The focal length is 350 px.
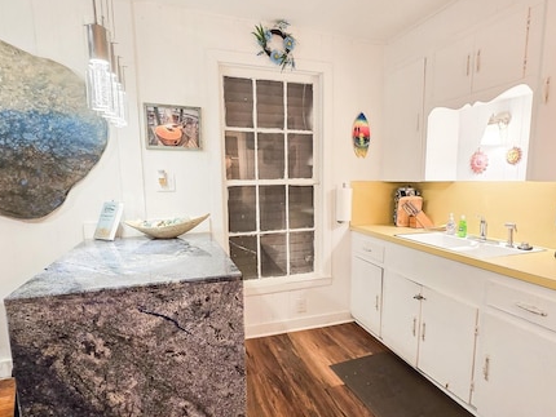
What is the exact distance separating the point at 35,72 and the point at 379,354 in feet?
9.68

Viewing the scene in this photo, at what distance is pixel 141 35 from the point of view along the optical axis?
2.47 meters

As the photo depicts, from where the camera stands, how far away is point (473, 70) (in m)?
2.11

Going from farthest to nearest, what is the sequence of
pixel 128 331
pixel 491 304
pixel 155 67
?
1. pixel 155 67
2. pixel 491 304
3. pixel 128 331

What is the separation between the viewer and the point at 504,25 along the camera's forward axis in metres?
1.92

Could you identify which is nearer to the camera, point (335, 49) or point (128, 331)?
point (128, 331)

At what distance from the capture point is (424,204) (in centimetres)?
300

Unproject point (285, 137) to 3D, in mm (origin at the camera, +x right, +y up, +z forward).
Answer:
(71, 575, 2927)

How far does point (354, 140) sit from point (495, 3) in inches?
51.1

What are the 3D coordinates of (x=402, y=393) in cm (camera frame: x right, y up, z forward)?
(77, -114, 202)

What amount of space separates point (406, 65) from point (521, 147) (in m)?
1.07

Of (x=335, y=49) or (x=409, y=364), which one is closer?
(x=409, y=364)

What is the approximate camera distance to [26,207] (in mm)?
2327

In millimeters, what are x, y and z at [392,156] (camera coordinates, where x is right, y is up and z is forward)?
(977, 428, 2922)

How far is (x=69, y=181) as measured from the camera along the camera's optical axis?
2373 millimetres

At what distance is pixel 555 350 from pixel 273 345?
1.87 metres

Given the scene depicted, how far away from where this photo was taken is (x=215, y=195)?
266 centimetres

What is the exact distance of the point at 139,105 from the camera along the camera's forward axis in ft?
8.12

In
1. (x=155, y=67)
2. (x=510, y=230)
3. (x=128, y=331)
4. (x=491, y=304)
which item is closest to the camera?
(x=128, y=331)

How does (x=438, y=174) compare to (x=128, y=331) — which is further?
(x=438, y=174)

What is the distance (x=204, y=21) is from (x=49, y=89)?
1.10 meters

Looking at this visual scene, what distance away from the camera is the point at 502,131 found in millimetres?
2306

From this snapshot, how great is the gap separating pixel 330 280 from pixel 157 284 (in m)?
1.94
